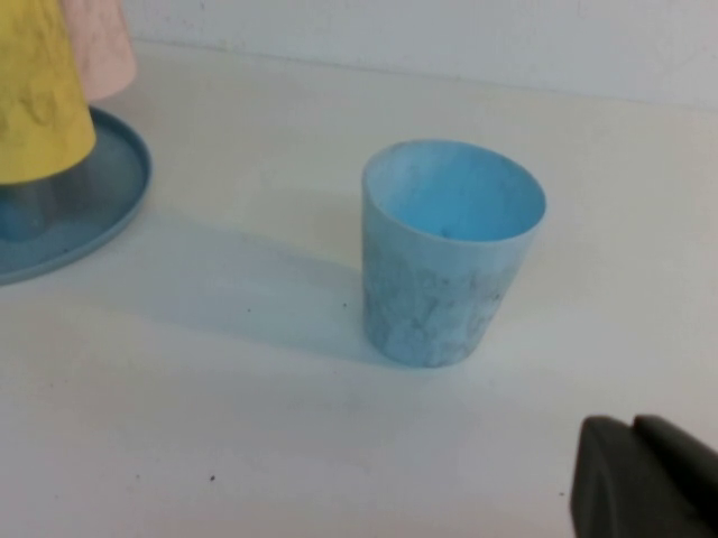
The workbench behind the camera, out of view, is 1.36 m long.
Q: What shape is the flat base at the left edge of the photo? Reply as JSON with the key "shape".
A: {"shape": "round"}
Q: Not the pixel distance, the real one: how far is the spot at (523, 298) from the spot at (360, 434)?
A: 5.1 inches.
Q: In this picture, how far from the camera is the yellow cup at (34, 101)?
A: 11.4 inches.
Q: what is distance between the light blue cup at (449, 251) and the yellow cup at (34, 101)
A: 7.3 inches.
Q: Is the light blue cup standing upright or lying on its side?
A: The light blue cup is standing upright.
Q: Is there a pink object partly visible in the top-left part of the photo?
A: Yes, part of a pink object can be seen there.
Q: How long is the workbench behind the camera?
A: 1.36 m
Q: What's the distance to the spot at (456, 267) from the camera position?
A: 10.5 inches.
